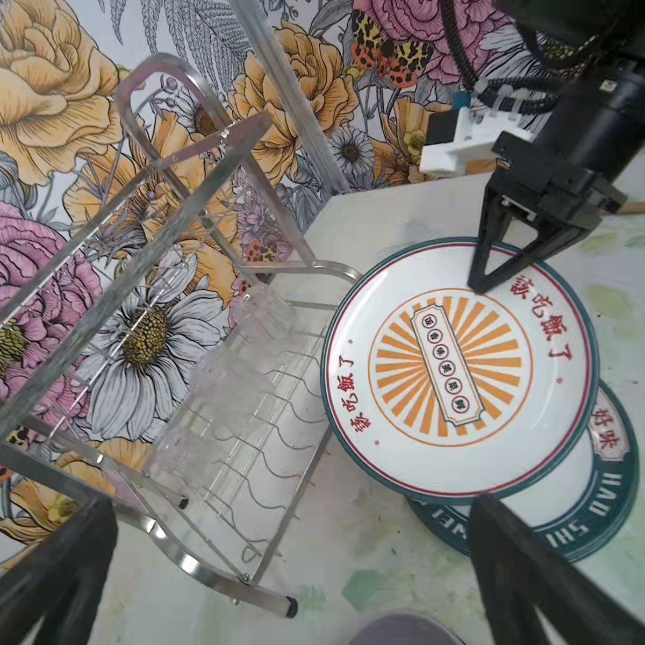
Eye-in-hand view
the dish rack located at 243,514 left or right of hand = left
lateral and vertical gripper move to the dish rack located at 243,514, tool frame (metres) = left 0.060; down 0.343
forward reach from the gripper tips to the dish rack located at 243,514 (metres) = 0.248
